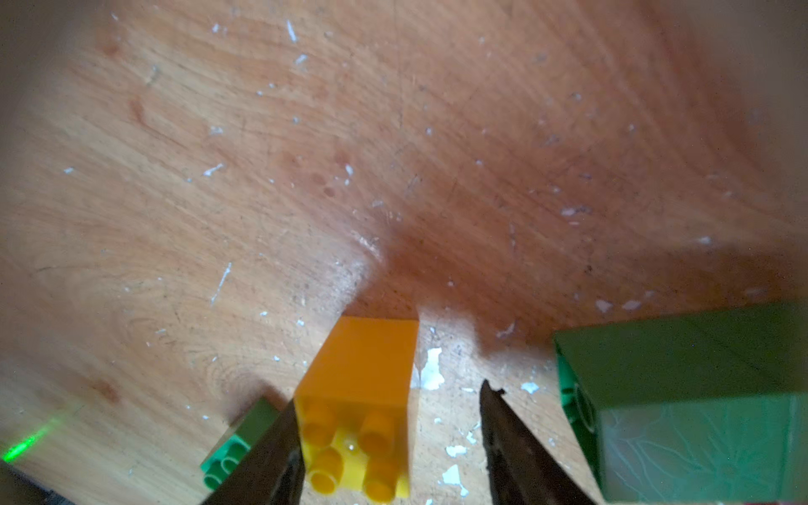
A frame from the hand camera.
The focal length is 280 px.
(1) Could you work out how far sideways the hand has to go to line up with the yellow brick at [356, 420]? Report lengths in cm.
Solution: left 1.1
